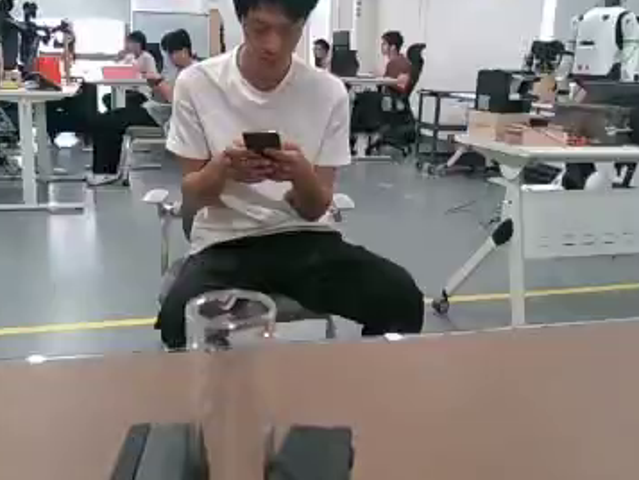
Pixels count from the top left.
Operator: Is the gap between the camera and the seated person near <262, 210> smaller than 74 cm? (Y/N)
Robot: N.
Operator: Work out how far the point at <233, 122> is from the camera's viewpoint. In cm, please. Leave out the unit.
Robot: 143.1
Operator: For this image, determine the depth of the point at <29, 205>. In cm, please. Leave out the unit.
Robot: 422.4
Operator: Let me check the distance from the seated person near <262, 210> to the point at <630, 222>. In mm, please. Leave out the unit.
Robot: 1775
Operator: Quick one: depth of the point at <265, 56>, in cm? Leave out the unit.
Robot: 134.5
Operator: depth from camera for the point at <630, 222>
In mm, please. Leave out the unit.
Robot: 2721
